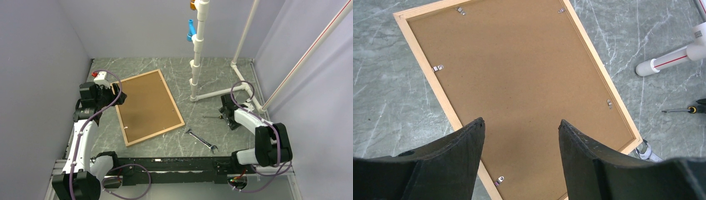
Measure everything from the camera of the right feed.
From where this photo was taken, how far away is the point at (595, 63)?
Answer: 15.9 in
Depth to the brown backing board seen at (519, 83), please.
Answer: 13.7 in
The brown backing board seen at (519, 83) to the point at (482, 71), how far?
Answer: 2.9 in
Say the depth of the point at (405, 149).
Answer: 11.1 in
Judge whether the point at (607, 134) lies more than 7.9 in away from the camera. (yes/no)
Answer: Yes
